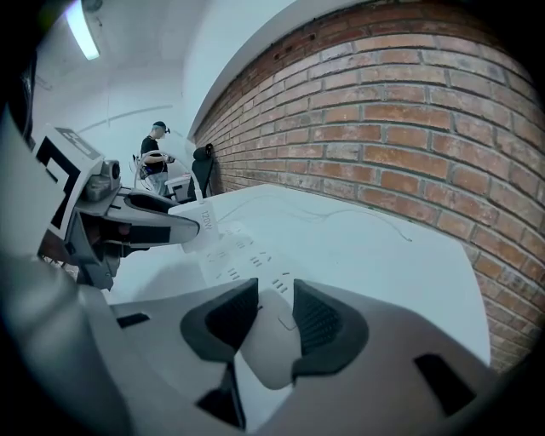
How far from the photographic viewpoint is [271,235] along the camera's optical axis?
25.1 cm

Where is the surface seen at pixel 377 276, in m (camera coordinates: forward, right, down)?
(0.142, 0.146, 0.080)

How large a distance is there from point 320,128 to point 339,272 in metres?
0.439

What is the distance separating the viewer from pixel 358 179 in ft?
1.110

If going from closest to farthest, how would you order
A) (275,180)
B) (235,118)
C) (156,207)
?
(156,207) → (275,180) → (235,118)

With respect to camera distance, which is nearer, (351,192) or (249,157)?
(351,192)

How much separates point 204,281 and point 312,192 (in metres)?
0.456

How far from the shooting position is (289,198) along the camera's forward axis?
44.8 cm

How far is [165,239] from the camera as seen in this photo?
0.352 ft

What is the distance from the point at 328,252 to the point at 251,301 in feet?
0.487

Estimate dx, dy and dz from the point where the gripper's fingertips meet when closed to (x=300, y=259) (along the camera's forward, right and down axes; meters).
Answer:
(0.082, 0.047, 0.008)

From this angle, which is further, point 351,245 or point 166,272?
point 351,245

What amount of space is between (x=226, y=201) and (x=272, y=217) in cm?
23.3

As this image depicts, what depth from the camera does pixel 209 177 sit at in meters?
1.210

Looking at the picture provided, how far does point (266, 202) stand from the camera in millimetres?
433

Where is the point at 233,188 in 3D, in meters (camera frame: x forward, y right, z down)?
(1.097, -0.355, -0.271)

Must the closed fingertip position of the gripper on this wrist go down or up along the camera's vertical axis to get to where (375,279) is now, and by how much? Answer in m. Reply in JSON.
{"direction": "down", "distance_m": 0.030}

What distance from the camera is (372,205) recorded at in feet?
1.076

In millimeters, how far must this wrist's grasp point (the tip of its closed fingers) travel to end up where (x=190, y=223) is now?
104

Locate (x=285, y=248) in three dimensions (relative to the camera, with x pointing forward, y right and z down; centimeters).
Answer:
(21.3, 2.0, 4.9)

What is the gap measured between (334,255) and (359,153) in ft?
1.024

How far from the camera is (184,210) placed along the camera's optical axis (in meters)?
0.136

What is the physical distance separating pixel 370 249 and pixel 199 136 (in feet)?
7.662

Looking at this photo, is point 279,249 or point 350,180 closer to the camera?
point 279,249

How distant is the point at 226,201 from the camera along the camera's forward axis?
461 millimetres

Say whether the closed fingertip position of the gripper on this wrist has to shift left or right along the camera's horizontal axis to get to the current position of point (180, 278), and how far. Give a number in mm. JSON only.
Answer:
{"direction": "left", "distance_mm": 131}

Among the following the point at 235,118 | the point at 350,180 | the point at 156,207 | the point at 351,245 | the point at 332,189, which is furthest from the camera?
the point at 235,118
